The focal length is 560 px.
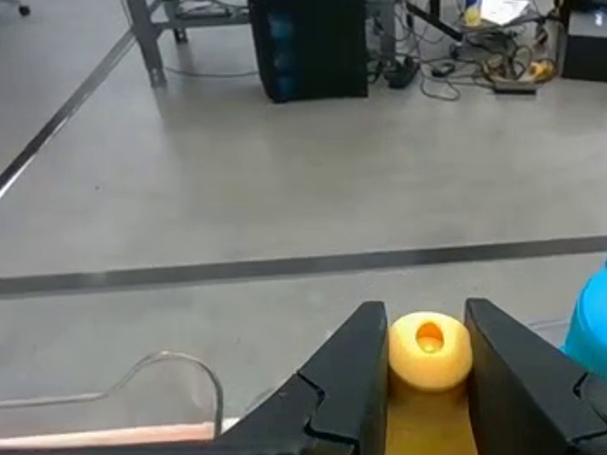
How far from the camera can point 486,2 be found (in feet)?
9.224

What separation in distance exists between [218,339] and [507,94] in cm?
176.5

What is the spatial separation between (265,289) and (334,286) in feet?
0.663

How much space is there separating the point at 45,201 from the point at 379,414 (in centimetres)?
228.3

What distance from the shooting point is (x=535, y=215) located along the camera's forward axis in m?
1.805

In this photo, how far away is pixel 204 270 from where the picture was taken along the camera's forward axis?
1.780 m

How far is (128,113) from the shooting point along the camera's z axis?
2.672 metres

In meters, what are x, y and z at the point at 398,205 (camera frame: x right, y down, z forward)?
(0.333, -0.078, 1.929)

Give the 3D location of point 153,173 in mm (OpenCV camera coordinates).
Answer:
(-561, -203, 2249)

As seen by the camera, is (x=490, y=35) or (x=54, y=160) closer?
(x=54, y=160)

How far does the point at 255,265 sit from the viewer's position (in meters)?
1.768

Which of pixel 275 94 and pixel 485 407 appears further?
pixel 275 94

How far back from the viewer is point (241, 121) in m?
2.517

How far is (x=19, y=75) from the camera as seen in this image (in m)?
3.139

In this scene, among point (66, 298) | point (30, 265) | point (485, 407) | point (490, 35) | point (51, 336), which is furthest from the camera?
point (490, 35)

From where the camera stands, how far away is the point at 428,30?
304.2 cm

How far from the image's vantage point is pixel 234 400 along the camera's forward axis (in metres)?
1.389

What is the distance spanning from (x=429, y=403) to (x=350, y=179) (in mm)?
2009

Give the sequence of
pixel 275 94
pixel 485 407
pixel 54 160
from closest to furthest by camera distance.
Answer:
pixel 485 407
pixel 54 160
pixel 275 94

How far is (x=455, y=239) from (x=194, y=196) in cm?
94.8

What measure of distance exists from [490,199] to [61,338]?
1.388 meters

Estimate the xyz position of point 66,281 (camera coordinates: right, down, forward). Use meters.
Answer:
(-0.703, 0.163, 1.805)

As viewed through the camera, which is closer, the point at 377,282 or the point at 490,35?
the point at 377,282
